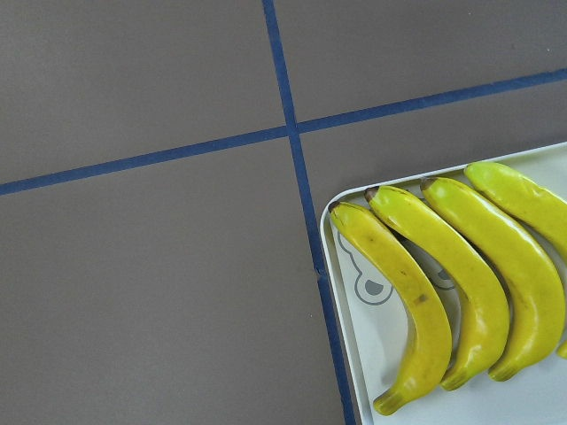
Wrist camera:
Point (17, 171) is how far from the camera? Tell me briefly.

It's about 38.2 centimetres away.

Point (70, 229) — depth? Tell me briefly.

About 38.5 centimetres from the camera.

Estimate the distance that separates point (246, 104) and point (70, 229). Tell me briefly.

About 20.1 centimetres.

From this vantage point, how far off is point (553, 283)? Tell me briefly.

It's about 34.8 centimetres away.

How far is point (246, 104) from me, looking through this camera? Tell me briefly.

Roughly 37.2 centimetres from the viewpoint.

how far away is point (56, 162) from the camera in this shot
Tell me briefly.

38.0 centimetres.

